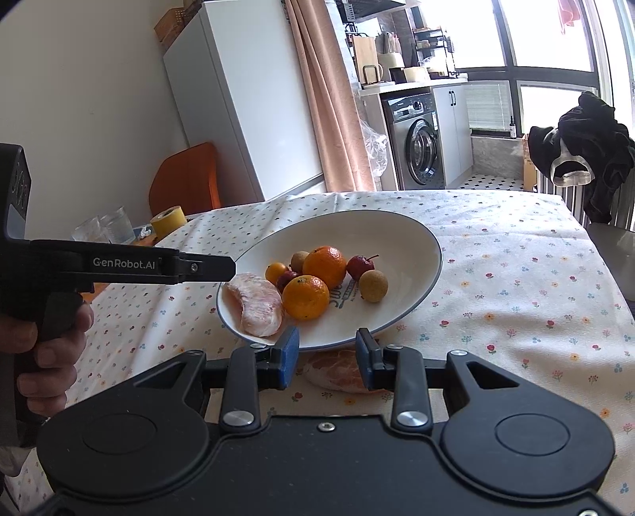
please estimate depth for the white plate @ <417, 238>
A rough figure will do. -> That's 27 centimeters.
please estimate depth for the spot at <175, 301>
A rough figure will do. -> That's 34 centimeters.
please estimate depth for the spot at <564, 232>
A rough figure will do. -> That's 26 centimeters.
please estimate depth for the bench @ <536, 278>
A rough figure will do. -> That's 22 centimeters.
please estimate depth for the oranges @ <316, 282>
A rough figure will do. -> That's 25 centimeters.
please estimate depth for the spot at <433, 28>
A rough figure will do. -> That's 191 centimeters.
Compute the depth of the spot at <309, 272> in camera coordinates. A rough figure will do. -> I'd estimate 27 centimeters.
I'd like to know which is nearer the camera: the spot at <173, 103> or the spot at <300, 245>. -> Should be the spot at <300, 245>.
